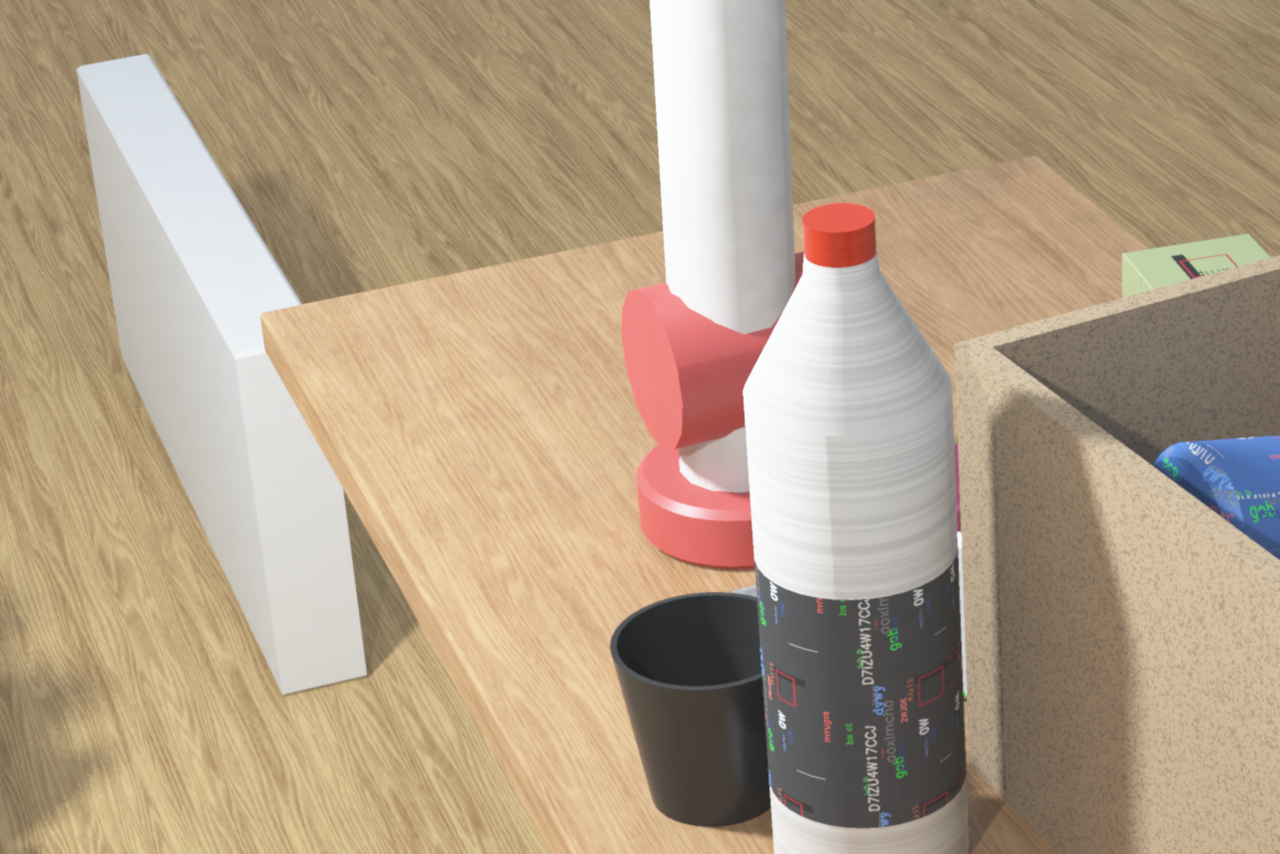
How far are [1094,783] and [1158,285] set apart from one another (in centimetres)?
46.2

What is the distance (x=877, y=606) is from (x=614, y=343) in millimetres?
622

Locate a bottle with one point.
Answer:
[857, 561]

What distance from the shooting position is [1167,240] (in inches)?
140.38

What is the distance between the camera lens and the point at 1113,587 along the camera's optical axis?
142.6 cm

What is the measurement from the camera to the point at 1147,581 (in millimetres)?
1397

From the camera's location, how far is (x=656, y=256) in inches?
84.80

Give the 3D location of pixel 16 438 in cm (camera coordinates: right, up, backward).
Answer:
(-60.8, -1.1, -335.2)

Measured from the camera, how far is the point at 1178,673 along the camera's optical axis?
54.80 inches

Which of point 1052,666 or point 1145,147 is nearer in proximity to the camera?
point 1052,666

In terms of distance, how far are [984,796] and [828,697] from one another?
149mm

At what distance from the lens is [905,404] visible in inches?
55.73

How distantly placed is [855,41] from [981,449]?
2.681 metres

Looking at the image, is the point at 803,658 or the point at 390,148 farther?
the point at 390,148

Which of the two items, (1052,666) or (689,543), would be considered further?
(689,543)

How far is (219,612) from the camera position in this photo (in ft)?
9.891

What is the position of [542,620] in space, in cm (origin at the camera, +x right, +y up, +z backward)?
(-5.0, -9.9, -175.9)

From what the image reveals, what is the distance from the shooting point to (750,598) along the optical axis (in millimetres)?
1599
